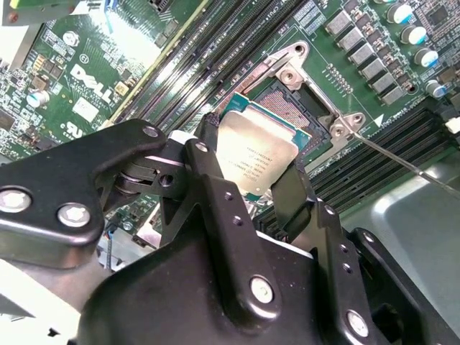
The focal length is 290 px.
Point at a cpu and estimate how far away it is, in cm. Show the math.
Position in the image: (255, 152)
Edges: (218, 129), (285, 170)
Size in pixels = √((285 − 218)² + (170 − 129)²) = 79 px
True size ≈ 4.3 cm
Depth = focal length × true size ÷ size in pixels = 290 × 4.3 ÷ 79 = 15.8 cm
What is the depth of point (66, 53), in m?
0.159
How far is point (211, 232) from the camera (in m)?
0.075
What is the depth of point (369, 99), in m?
0.165
